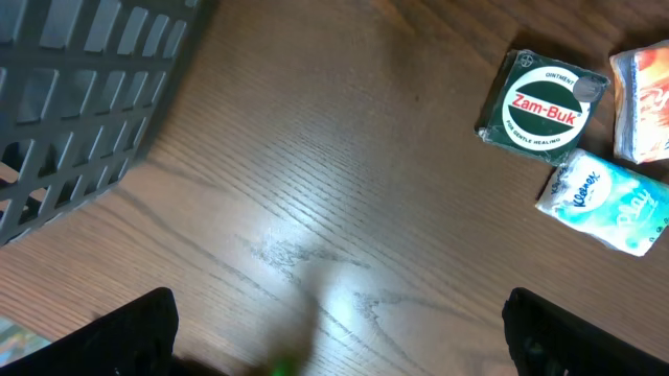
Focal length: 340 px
The camera's distance to the point at column 446, row 313 comes out to 30.4 centimeters.
The camera sees the point at column 197, row 342 at a depth of 35.2 centimeters.
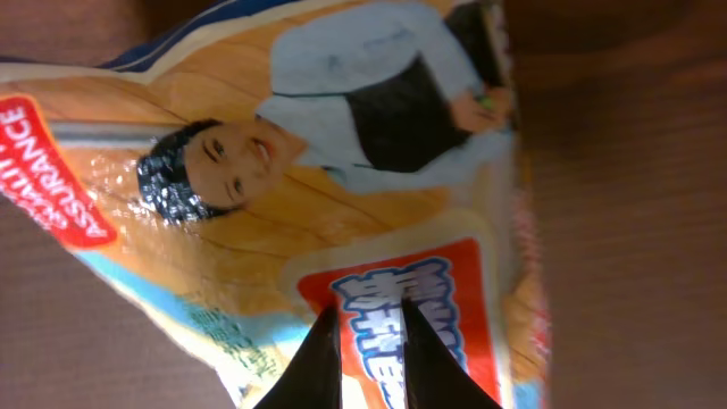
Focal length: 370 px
The camera's distance to the point at column 135, row 381 comes out to 14.6 centimeters.
The camera sees the point at column 141, row 358 at a depth of 14.3 centimeters.
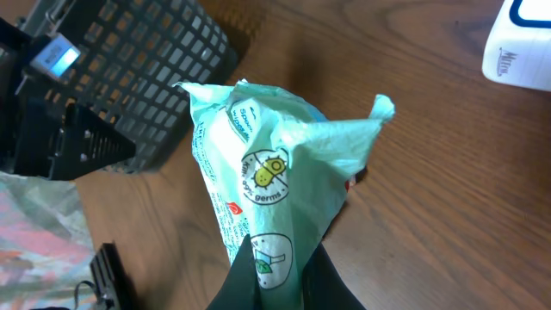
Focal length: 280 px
The camera's distance to the point at column 189, row 257 comes out to 46.6 centimeters.
The camera sees the point at column 492, row 223 at a depth of 25.9 centimeters.
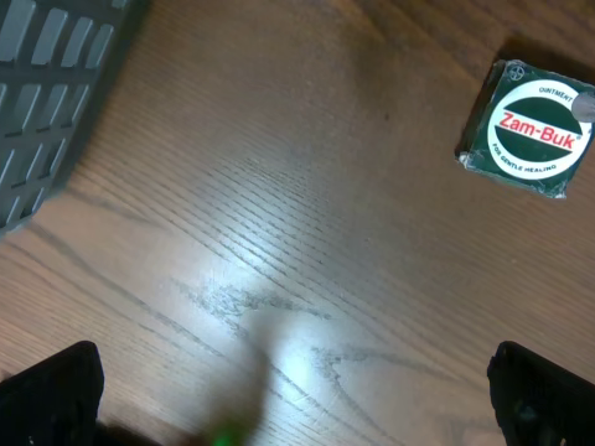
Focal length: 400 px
The camera's distance to the point at column 532, row 408 comes out to 7.7 centimeters.
The camera sees the point at column 311, row 31 at a depth of 25.5 centimeters.
